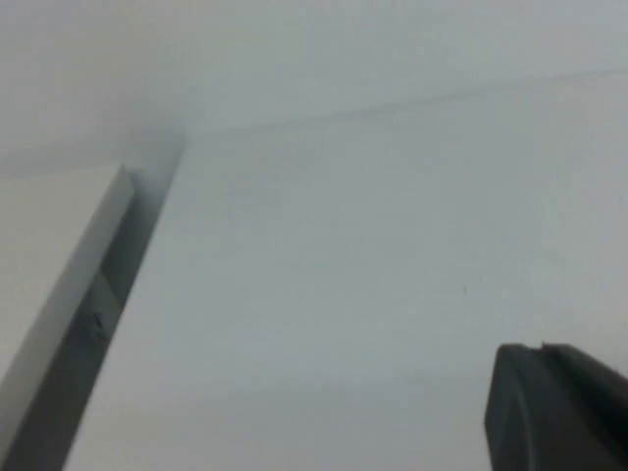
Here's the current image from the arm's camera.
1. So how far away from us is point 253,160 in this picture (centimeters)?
53.9
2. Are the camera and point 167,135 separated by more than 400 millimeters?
yes
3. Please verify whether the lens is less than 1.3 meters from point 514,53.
yes
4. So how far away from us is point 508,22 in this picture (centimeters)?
50.7
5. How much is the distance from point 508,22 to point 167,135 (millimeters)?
327
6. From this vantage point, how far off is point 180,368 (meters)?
0.355
